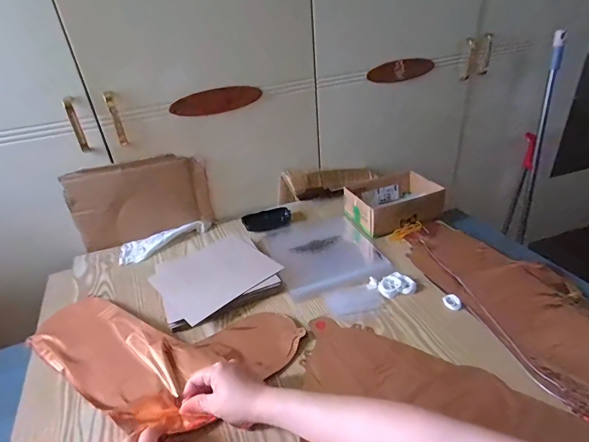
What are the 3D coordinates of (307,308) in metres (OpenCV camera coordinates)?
(0.023, 0.147, 0.611)

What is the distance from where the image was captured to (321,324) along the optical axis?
1.904ft

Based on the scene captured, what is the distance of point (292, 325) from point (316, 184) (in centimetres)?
42.3

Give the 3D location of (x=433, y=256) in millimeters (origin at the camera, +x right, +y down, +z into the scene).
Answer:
(269, 69, 704)

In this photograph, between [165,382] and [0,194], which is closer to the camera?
[165,382]

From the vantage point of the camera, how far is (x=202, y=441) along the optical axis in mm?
429

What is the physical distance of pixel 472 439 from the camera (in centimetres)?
29.3

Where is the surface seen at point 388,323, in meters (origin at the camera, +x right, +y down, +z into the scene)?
(0.149, 0.162, 0.572)

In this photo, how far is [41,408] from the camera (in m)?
0.487

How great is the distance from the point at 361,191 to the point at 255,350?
1.587 feet

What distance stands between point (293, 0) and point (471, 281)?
64.1 cm

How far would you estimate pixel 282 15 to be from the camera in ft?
2.475

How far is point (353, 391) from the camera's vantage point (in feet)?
1.543

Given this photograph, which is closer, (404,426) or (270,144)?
(404,426)

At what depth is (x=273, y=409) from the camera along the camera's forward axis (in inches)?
15.16

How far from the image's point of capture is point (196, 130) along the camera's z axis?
0.785 metres

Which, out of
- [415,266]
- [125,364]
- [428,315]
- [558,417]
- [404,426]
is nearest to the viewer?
[404,426]

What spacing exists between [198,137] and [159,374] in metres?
0.494

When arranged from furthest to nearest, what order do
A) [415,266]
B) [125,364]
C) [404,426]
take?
[415,266]
[125,364]
[404,426]

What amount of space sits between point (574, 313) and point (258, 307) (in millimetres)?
509

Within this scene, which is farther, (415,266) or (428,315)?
(415,266)

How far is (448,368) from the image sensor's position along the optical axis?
1.637ft

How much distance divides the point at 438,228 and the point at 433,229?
12 mm
